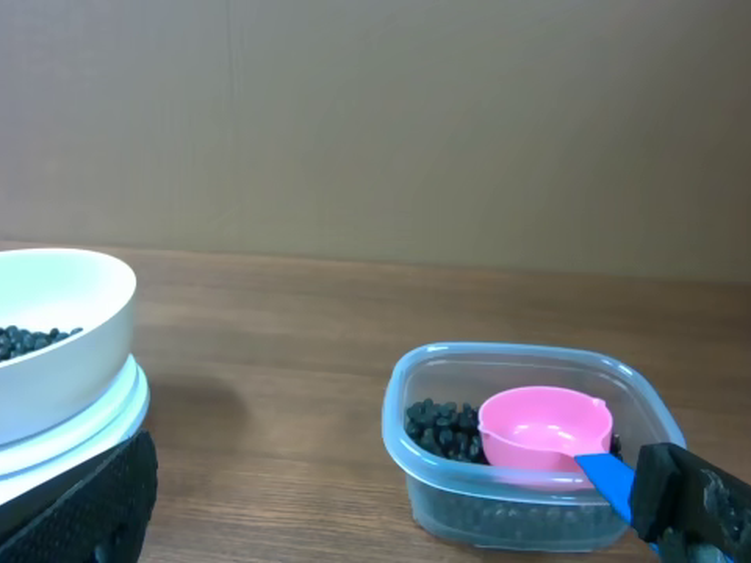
Teleop check — nudging the hand 0.34 metres forward, would it still be short of the pink scoop? (Y/N) -> N
How far are the pincers' tips from the white bowl at column 38, row 290 in metres? Digits only. -> 0.393
In the left-right direction, how far is the pink scoop from the fingers in metres? -> right: 0.086
